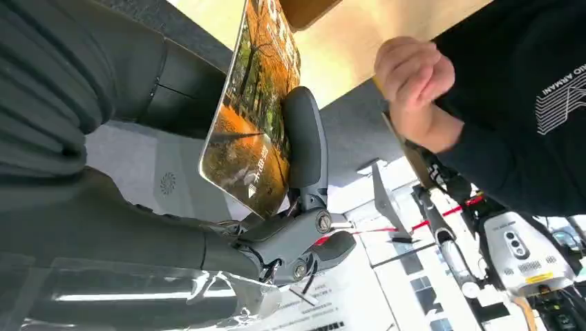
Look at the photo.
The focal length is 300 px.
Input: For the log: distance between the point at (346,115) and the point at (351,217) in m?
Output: 3.78 metres
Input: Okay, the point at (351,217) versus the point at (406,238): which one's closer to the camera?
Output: The point at (406,238)
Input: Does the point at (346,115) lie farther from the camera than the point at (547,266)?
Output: Yes
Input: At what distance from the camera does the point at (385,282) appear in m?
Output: 5.34 metres
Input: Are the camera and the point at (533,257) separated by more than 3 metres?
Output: No
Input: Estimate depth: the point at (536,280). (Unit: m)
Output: 1.37 metres
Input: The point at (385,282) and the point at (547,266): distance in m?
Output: 4.31 metres
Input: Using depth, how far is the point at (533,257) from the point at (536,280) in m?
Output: 0.10 metres
